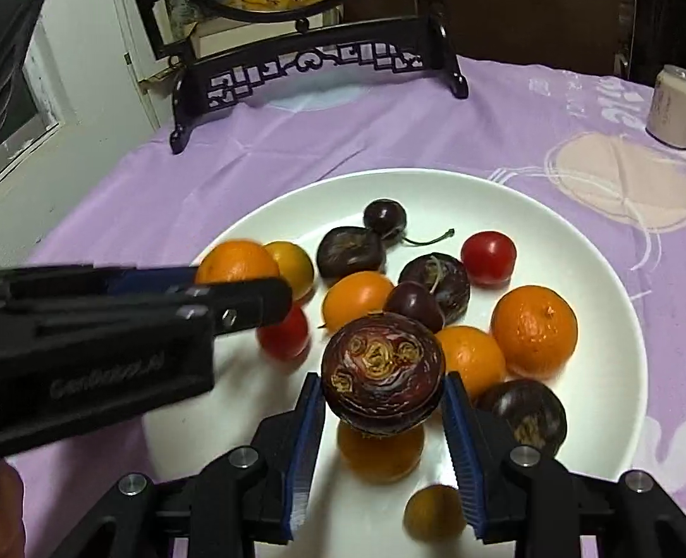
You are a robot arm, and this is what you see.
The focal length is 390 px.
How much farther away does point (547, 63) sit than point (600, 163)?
57.2 centimetres
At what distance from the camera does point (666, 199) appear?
24.5 centimetres
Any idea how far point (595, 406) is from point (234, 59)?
53.8 centimetres
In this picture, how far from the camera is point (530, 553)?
4.5 centimetres
